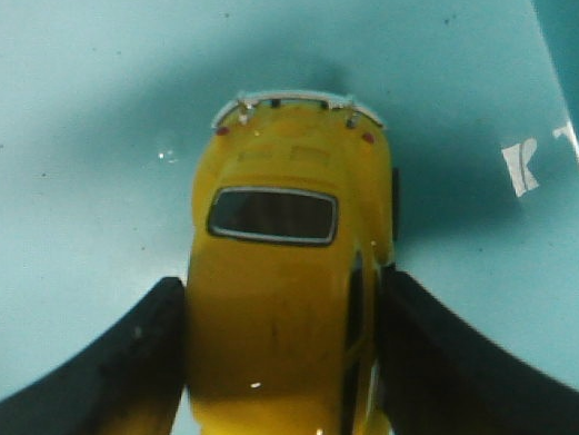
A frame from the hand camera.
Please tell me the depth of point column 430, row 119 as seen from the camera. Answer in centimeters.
Roughly 15 cm

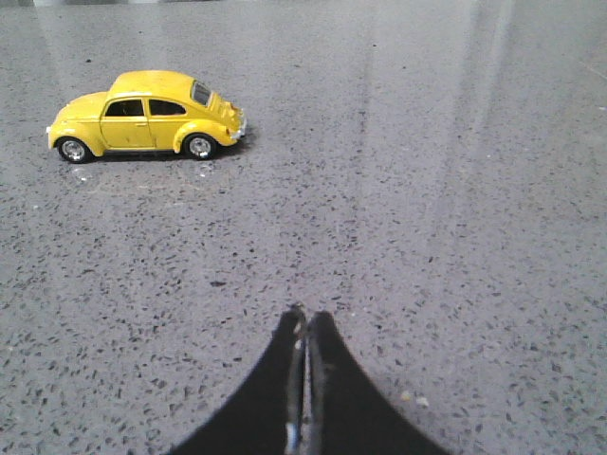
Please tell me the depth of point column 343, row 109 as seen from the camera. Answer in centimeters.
Roughly 33 cm

